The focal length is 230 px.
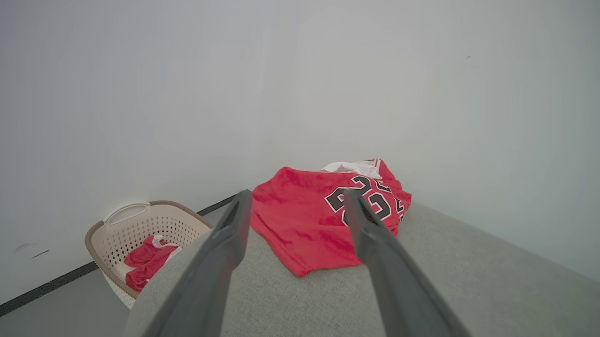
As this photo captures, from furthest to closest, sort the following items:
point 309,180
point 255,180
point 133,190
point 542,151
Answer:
1. point 255,180
2. point 133,190
3. point 542,151
4. point 309,180

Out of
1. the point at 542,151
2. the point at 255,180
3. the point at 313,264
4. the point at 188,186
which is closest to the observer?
the point at 313,264

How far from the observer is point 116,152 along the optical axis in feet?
1.894

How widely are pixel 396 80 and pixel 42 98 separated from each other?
80.9cm

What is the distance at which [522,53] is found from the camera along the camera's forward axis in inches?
19.41

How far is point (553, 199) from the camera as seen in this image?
0.526 m

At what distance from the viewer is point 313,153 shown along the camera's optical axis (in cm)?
80.0

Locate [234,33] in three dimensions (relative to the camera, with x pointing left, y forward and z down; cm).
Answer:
(20.3, 71.6, -39.9)

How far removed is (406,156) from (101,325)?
0.864 meters

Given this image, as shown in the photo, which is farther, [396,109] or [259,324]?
[396,109]

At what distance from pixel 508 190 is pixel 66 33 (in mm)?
1057

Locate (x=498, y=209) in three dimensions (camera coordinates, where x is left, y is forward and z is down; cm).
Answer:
(-52.2, 58.3, 13.0)

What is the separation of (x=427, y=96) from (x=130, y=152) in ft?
2.630

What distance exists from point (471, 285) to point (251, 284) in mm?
296

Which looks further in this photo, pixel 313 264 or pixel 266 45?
pixel 266 45

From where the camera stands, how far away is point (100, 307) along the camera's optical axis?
1.704 ft

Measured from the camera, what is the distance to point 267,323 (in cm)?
23.1

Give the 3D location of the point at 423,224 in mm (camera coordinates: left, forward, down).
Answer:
(-236, 430, 122)

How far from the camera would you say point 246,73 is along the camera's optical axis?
2.667 ft

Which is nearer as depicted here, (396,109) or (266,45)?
(396,109)

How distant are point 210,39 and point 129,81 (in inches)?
9.86

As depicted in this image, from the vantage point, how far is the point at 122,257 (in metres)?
0.618

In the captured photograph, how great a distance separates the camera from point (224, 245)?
0.073 metres
